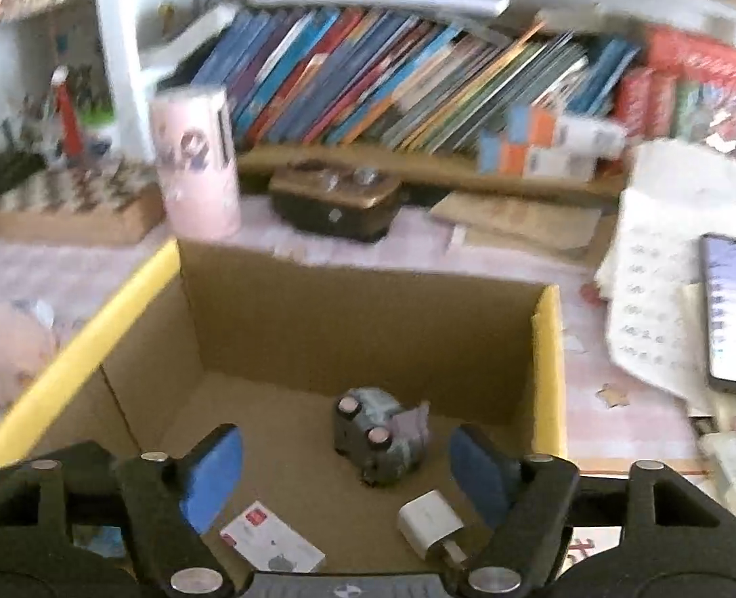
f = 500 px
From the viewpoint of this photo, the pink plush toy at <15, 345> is 31.4 centimeters away.
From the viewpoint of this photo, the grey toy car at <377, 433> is 28.0 centimeters away.
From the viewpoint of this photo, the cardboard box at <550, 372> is 22.3 centimeters away.
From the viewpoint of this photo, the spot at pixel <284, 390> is 36.7 centimeters away.
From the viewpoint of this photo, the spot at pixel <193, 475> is 9.6 centimeters away.
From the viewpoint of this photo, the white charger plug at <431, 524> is 25.4 centimeters away.
